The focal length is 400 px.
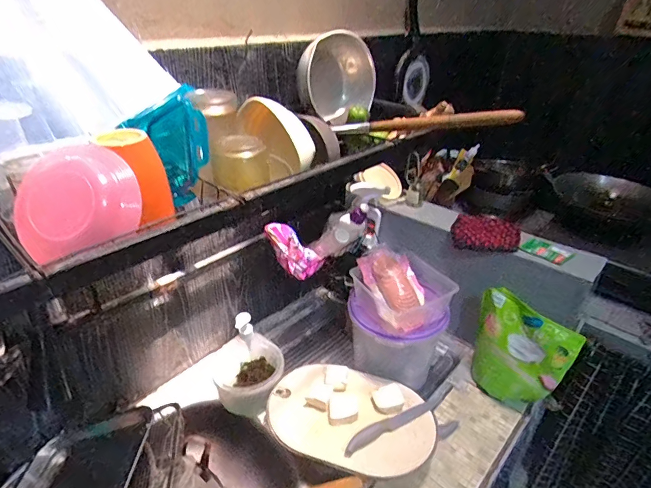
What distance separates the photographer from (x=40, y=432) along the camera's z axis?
2.306 feet

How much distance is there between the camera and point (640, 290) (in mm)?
1097

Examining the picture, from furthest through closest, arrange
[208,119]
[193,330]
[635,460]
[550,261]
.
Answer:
1. [635,460]
2. [193,330]
3. [550,261]
4. [208,119]

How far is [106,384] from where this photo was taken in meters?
0.77

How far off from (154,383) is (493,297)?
0.73 meters

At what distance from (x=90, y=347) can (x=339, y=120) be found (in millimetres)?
630

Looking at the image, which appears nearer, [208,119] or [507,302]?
[208,119]

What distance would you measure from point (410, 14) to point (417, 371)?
88.2cm

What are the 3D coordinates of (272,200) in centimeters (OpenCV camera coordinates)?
(-12.6, -10.2, 95.6)

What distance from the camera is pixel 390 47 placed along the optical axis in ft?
3.38

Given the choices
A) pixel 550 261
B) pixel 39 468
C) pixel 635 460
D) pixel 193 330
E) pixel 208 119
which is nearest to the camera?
pixel 208 119

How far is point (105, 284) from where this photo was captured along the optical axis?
719mm

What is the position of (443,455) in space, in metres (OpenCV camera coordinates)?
(0.218, 0.390, 0.744)

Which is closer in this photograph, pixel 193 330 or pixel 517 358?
pixel 517 358

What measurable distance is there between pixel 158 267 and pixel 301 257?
29.2 centimetres

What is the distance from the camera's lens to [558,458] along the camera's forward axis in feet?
4.17

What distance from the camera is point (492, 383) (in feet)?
2.82

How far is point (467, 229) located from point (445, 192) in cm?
33.4

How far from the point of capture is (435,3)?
1.16 m

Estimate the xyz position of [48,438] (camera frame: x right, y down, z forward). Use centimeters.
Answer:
(-48.6, 34.1, 71.0)

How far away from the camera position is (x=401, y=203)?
104.0cm

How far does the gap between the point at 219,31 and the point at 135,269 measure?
17.91 inches

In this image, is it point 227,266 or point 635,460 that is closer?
point 227,266
